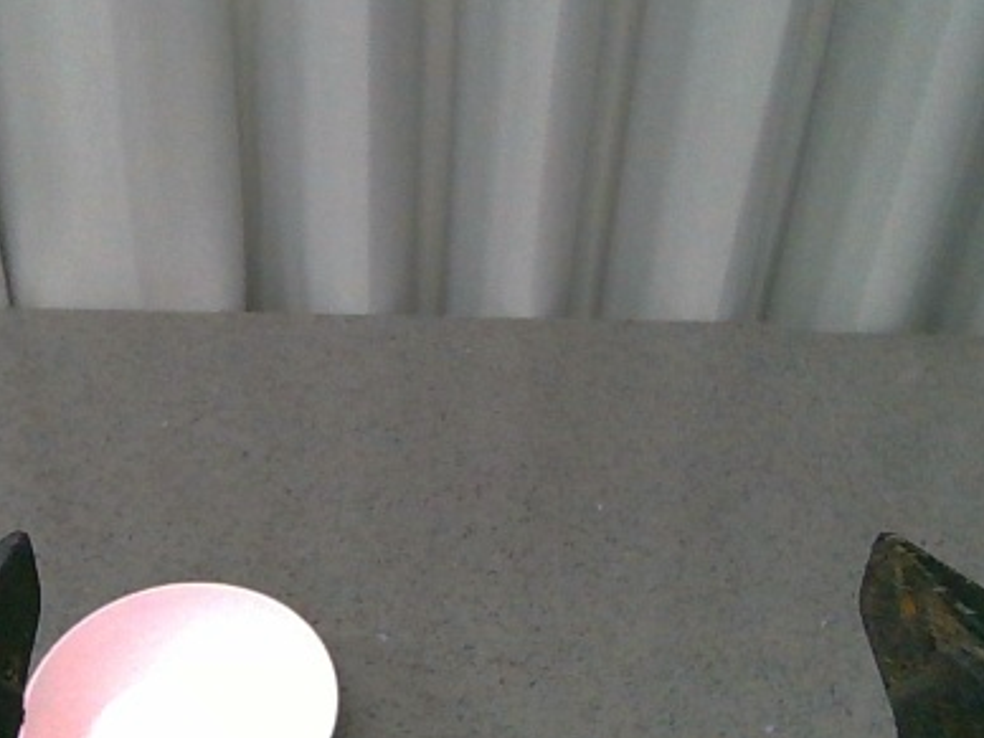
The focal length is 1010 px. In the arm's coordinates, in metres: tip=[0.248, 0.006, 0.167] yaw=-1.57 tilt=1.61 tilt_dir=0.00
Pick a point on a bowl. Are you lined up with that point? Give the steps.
Bowl: at (181, 734)
Where the gripper would land if it went straight down: below the picture
Offset right in the picture ≈ -0.084 m
Offset up in the picture ≈ 0.222 m
Picture right, in the arm's axes = (cos(yaw), sin(yaw)) = (cos(-1.57), sin(-1.57)) = (0.001, -1.000)
Picture up, in the arm's axes = (-sin(yaw), cos(yaw)) = (1.000, 0.001)
Move = offset right × picture right + offset up × picture up = -0.084 × (0.001, -1.000) + 0.222 × (1.000, 0.001) = (0.222, 0.084) m
Goal = tip + move = (0.248, 0.006) + (0.222, 0.084) = (0.470, 0.090) m
Distance to move = √(0.222² + 0.084²) = 0.237 m
Lined up (within 0.02 m)? 0.237 ≥ 0.02, so no
